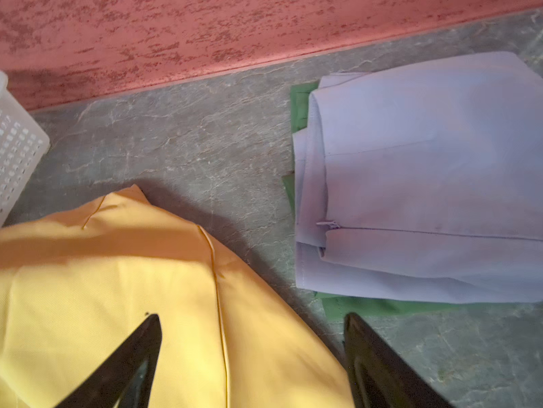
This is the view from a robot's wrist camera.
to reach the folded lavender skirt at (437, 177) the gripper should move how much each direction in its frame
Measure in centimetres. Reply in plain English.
15.5 cm right, 1.9 cm up and 11.5 cm forward.

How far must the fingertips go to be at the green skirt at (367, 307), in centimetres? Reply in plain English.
Approximately 15.9 cm.

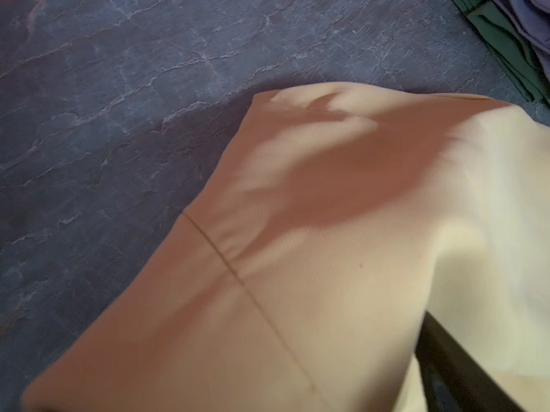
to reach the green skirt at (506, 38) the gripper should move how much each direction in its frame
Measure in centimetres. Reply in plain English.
18.3 cm right, 7.2 cm up and 21.8 cm forward.

